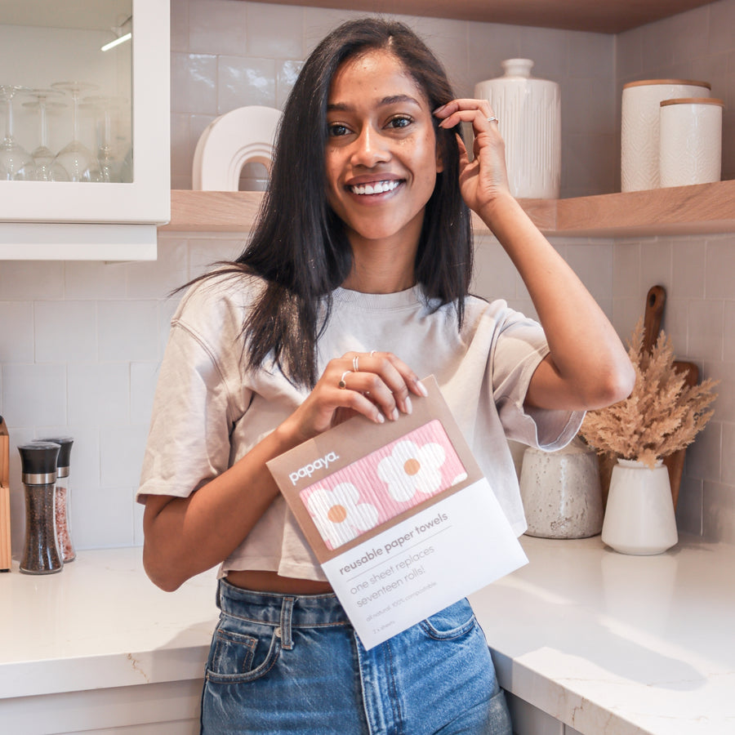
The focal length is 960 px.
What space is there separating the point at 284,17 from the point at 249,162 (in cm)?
29

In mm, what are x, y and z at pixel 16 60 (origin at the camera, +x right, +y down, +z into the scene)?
(-532, -466, 1460)

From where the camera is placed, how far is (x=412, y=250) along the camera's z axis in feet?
4.05

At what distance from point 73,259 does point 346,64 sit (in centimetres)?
54

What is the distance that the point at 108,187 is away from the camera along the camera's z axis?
142 centimetres

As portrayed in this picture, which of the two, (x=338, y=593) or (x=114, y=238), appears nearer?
(x=338, y=593)

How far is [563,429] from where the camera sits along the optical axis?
1.18m

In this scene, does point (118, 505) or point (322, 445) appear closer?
point (322, 445)

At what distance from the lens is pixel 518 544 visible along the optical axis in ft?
3.41

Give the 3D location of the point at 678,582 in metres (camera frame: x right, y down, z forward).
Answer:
(0.51, 0.35, 1.58)

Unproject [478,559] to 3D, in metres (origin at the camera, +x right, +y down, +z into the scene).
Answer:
(0.12, 0.20, 1.02)

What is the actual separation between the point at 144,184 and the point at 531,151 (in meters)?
0.77

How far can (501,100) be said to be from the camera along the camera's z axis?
182 centimetres

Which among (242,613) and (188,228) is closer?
(242,613)

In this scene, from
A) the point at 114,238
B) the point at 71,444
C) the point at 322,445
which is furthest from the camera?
the point at 71,444

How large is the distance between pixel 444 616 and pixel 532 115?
1.05 metres

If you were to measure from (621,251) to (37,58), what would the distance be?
48.9 inches

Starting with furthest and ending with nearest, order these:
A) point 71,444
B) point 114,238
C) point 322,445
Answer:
point 71,444
point 114,238
point 322,445

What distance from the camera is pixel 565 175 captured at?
6.73ft

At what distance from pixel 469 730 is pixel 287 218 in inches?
25.3

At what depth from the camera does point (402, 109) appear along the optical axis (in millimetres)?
1111

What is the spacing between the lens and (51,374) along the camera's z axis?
1.77 m

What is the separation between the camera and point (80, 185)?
1410 mm
